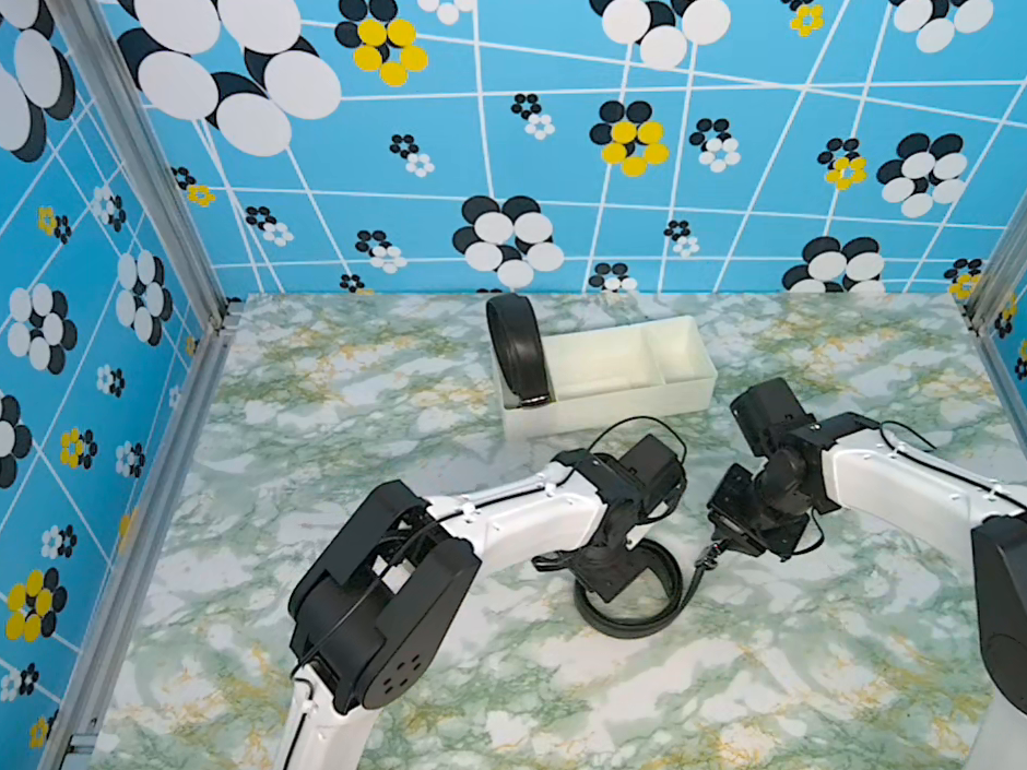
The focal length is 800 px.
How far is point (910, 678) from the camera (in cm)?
87.7
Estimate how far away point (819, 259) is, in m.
1.204
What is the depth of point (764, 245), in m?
1.185
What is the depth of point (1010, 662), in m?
0.516
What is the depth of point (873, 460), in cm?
64.5
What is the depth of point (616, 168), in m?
1.093
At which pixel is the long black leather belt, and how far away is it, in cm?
(522, 369), 97.5 cm
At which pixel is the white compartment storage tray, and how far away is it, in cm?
(637, 372), 113.5 cm
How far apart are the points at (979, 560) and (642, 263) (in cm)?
77.6
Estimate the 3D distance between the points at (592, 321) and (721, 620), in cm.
49.6
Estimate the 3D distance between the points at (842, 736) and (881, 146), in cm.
72.6
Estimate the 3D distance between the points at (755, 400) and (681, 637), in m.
0.296
